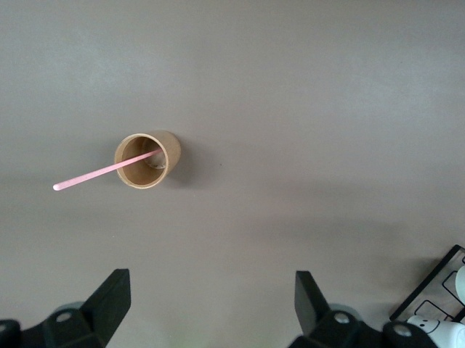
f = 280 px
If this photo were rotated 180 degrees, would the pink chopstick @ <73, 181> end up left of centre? no
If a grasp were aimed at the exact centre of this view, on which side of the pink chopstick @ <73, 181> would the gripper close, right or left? right
